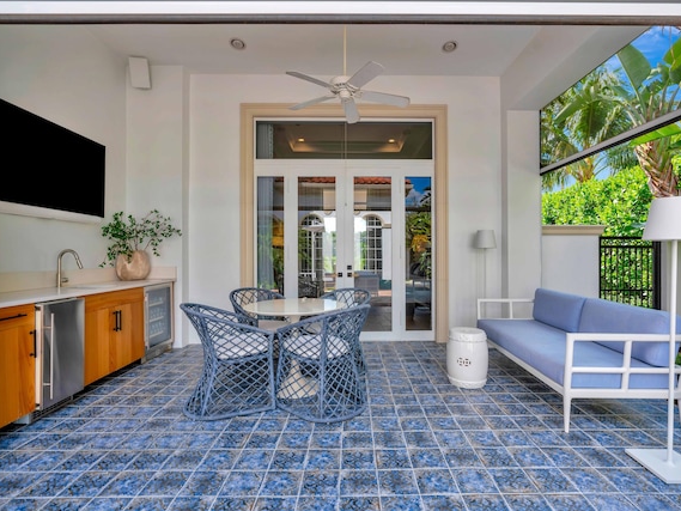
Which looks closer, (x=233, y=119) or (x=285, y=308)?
(x=285, y=308)

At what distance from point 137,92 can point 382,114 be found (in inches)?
127

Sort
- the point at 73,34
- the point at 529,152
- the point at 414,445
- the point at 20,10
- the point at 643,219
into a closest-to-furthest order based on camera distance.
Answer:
1. the point at 20,10
2. the point at 414,445
3. the point at 73,34
4. the point at 529,152
5. the point at 643,219

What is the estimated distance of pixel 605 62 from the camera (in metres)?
3.31

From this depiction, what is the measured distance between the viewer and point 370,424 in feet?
8.11

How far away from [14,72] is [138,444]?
334 cm

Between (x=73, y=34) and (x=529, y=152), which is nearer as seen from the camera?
(x=73, y=34)

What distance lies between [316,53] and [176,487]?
443 cm

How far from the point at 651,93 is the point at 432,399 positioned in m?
3.19

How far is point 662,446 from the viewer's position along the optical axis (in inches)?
83.7

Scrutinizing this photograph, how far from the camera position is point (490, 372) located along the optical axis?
11.5 feet

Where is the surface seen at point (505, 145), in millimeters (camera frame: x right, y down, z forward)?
(2234, -1484, 4535)

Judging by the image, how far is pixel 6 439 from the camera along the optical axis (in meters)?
2.38

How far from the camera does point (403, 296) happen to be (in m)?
4.84

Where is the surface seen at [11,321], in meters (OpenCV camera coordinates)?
(-2.23, 0.45, 2.41)

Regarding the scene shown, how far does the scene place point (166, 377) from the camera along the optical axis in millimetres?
3475

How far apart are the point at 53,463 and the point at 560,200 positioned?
10.9 metres

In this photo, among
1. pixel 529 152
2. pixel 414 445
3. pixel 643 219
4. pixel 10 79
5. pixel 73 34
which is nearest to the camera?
pixel 414 445

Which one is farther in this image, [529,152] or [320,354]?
[529,152]

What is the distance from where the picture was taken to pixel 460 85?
185 inches

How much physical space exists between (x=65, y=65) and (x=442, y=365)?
5.07m

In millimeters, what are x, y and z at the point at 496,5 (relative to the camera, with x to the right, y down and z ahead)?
(641, -1026, 1382)

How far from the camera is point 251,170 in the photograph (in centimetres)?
478
